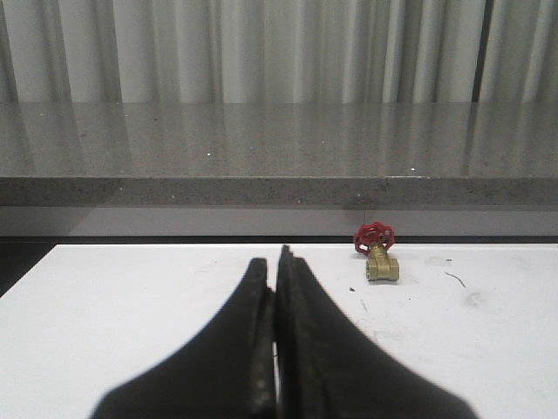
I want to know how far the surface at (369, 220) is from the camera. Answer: 0.581 m or so.
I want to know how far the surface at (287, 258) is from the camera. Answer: 0.116 m or so.
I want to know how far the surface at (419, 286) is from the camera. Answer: 0.483 m or so.
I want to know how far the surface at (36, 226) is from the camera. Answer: 0.591 m or so.
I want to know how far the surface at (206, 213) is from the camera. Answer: 0.581 m or so.
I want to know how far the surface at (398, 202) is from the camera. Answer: 0.565 m or so.
